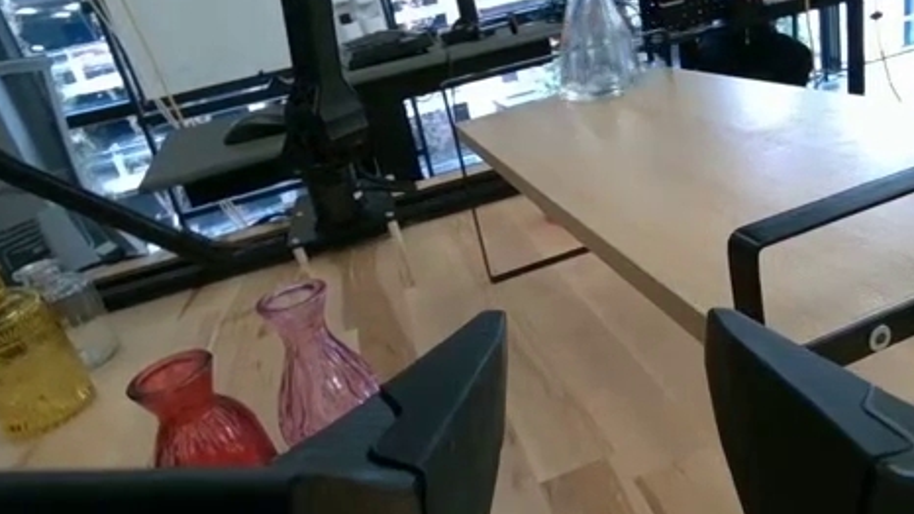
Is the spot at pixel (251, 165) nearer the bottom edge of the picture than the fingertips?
No.
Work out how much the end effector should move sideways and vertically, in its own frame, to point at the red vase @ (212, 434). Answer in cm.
It's 16.9 cm to the left and 14.0 cm down in the gripper's frame.
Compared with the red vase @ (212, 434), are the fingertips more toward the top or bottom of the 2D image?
The fingertips are nearer the top of the 2D image than the red vase @ (212, 434).
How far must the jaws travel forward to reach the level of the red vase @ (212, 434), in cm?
About 14.7 cm.
